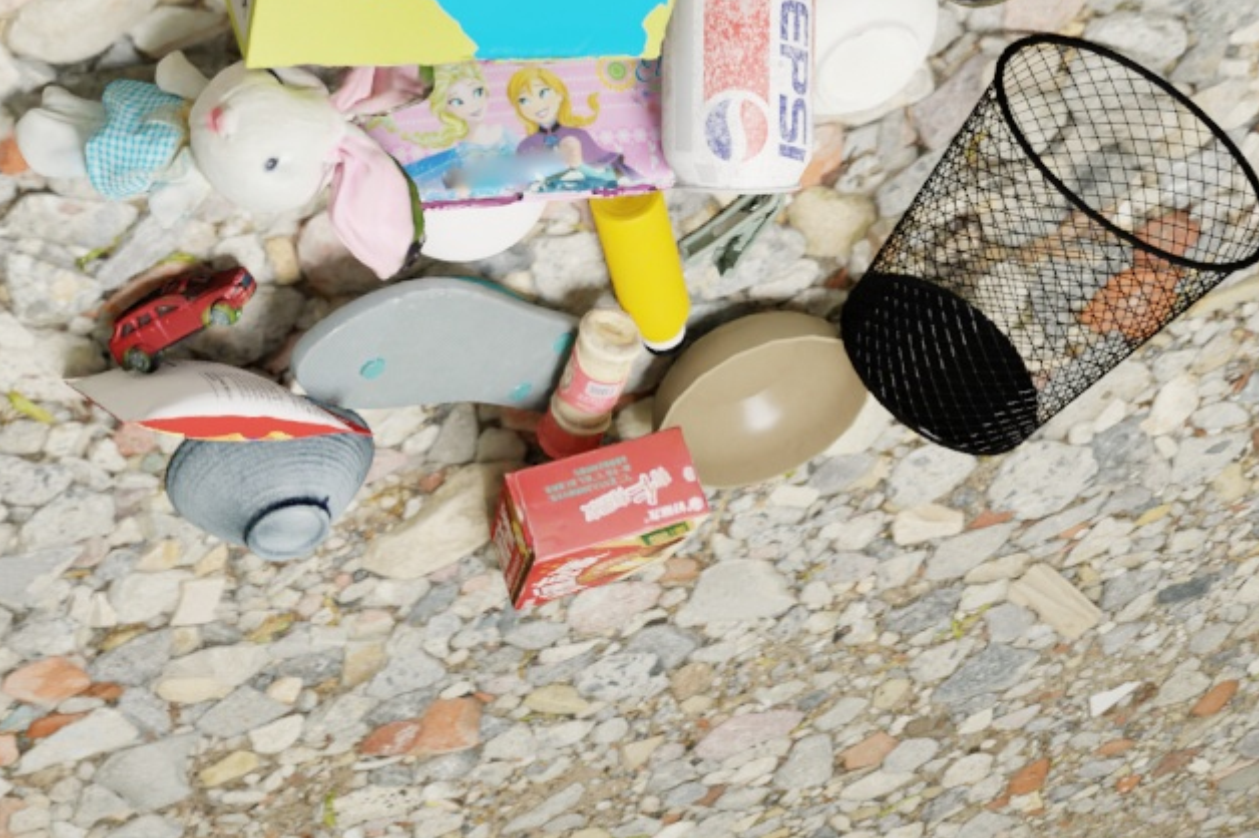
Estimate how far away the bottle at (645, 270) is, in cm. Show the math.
Endpoints: (624, 195), (667, 351)
Real span ≈ 9.9 cm
Span in pixels = √((667 − 624)² + (351 − 195)²) = 162 px
Focal length ≈ 1840 px
Distance from the camera = focal length × real span / span in pixels = 1840 × 9.9 / 162 = 112.4 cm
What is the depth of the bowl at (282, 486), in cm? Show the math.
Endpoints: (164, 480), (371, 466)
Real span ≈ 13.2 cm
Span in pixels = √((371 − 164)² + (480 − 466)²) = 207 px
Distance from the camera = focal length × real span / span in pixels = 1840 × 13.2 / 207 = 117.3 cm
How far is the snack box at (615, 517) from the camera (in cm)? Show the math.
Endpoints: (497, 548), (701, 483)
Real span ≈ 13.9 cm
Span in pixels = √((701 − 497)² + (548 − 483)²) = 214 px
Distance from the camera = focal length × real span / span in pixels = 1840 × 13.9 / 214 = 119.5 cm
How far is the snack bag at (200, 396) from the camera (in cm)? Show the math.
Endpoints: (83, 396), (347, 413)
Real span ≈ 15.1 cm
Span in pixels = √((347 − 83)² + (413 − 396)²) = 265 px
Distance from the camera = focal length × real span / span in pixels = 1840 × 15.1 / 265 = 104.8 cm
